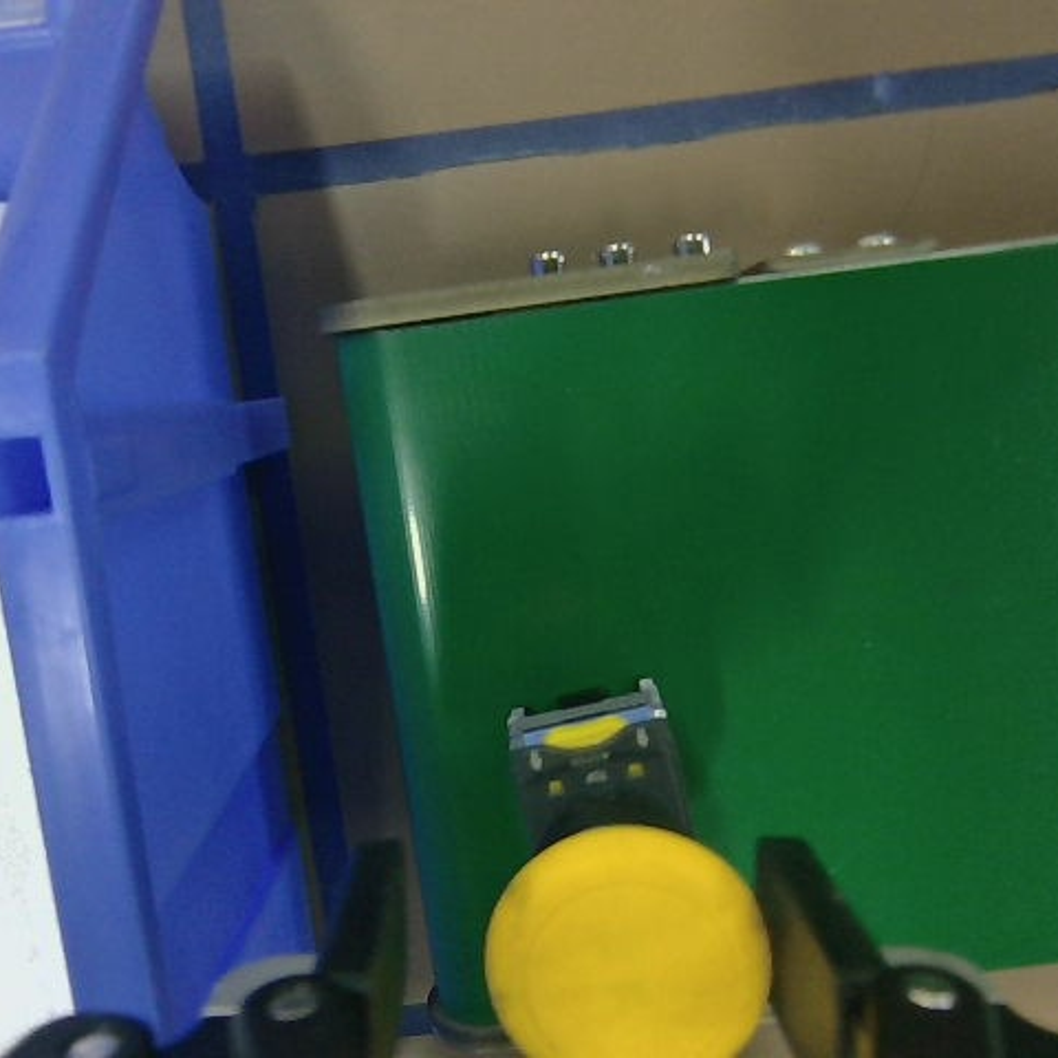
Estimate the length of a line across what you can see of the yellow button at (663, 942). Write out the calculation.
Physical size ~ 4.1 cm
Edges: (488, 942), (765, 942)
Size in pixels = 765 - 488 = 277 px
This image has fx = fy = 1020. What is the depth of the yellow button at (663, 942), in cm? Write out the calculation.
Depth = focal length * physical size / size in pixels = 1020 * 4.1 / 277 = 15.1 cm
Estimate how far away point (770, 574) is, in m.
0.204
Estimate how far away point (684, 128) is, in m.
0.258
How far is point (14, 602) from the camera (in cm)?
13.6
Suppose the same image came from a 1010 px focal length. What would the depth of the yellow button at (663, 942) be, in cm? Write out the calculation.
Depth = focal length * physical size / size in pixels = 1010 * 4.1 / 277 = 14.9 cm
